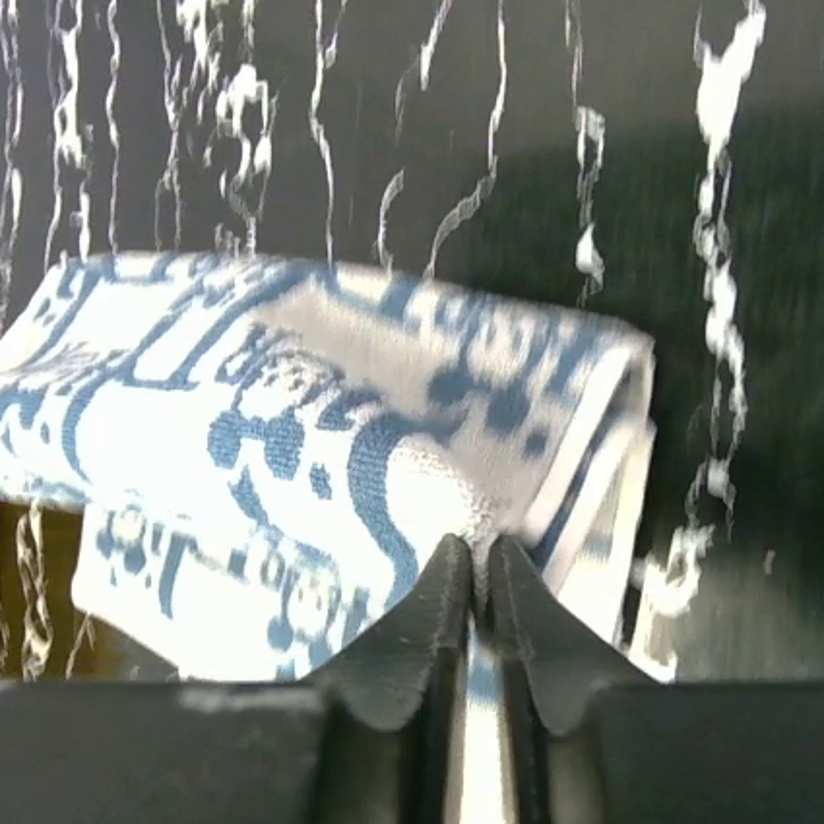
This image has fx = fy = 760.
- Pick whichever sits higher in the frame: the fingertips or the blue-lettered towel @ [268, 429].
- the blue-lettered towel @ [268, 429]
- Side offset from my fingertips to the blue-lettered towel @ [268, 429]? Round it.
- left by 5 cm
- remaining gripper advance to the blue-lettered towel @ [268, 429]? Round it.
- 4 cm
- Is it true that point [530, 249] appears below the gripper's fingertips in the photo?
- no
